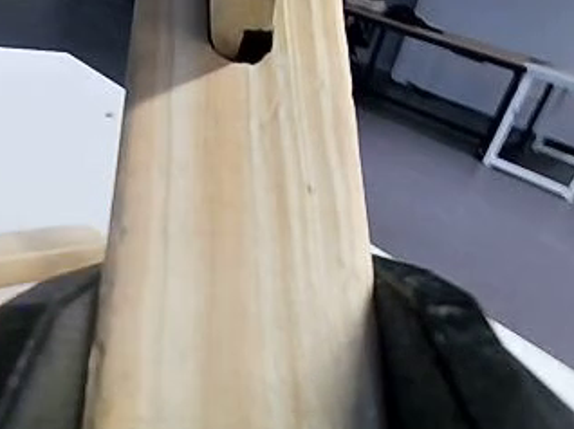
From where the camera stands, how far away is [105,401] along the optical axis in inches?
2.76

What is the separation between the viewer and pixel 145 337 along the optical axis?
75mm

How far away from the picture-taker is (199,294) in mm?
80

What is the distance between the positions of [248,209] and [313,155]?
0.052 feet

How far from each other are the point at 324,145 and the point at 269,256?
24 millimetres

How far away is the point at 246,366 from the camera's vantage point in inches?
2.97

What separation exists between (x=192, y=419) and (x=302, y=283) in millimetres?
25

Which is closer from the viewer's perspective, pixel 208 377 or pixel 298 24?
pixel 208 377

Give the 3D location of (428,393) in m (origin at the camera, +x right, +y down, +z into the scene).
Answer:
(0.016, 0.021, 0.065)

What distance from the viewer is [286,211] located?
0.289 ft

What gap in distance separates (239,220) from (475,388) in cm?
4.2

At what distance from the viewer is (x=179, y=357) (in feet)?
0.24

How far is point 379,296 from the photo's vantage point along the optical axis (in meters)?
0.08

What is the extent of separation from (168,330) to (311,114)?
4.6 centimetres

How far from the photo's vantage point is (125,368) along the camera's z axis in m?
0.07

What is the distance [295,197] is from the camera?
3.53 inches

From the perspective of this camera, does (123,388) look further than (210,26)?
No

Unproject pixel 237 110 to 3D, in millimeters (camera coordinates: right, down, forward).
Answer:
(-9, -18, 95)

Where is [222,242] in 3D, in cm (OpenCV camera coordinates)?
(-1.0, 0.4, 8.4)

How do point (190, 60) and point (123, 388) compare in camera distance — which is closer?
point (123, 388)
